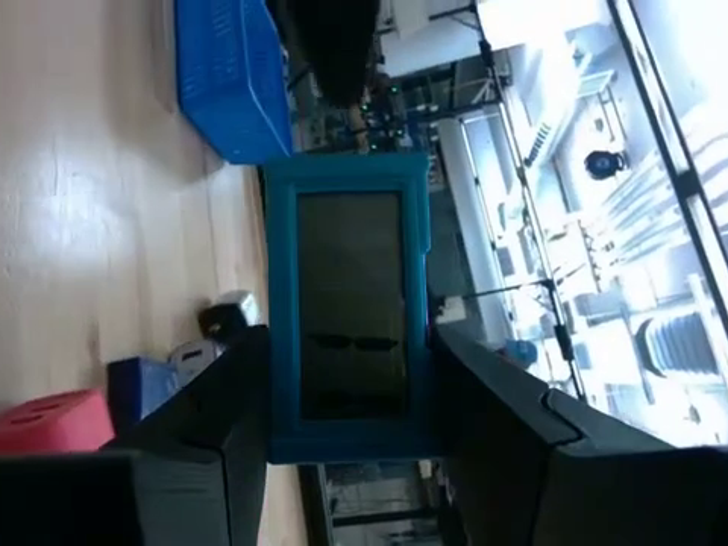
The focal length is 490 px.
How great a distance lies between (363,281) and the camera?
0.103 meters

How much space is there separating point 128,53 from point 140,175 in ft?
0.260

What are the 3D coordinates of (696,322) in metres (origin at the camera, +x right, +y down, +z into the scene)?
(1.998, 0.298, 3.168)

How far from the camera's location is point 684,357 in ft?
10.555

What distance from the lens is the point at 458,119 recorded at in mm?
4291

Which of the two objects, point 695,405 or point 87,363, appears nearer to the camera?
point 87,363

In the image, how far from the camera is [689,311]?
3.165 m

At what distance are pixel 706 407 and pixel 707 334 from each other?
0.431 meters

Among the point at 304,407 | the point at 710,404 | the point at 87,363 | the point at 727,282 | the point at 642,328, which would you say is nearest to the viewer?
the point at 304,407

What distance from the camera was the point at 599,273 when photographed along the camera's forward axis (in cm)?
372.1

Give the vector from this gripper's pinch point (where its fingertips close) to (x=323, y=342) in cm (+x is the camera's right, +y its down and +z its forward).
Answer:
(-0.8, -0.4, -0.9)

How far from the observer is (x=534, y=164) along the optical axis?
4065mm

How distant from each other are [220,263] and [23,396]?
212mm

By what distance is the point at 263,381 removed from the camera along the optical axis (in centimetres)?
8.2

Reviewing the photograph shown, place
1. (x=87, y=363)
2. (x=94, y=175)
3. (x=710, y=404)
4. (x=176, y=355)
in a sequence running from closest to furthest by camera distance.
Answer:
(x=87, y=363) < (x=94, y=175) < (x=176, y=355) < (x=710, y=404)

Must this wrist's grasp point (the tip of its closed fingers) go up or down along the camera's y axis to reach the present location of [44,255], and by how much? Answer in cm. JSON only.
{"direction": "up", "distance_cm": 2.4}

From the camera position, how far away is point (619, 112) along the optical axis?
3.594 meters

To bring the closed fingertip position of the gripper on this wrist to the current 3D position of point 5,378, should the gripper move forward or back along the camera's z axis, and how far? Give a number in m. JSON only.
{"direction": "forward", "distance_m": 0.045}

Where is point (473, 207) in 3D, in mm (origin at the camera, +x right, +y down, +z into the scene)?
(880, -538, 4113)

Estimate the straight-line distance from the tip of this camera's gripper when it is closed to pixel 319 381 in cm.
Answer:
1.4

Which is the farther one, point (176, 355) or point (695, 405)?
point (695, 405)

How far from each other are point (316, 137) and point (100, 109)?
3.724m

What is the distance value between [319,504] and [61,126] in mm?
376

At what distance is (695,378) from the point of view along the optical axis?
312.6 centimetres

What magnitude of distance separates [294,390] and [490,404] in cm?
3.9

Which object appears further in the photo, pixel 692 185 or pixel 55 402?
pixel 692 185

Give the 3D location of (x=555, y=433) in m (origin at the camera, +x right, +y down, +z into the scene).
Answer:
(0.024, 0.020, 0.064)
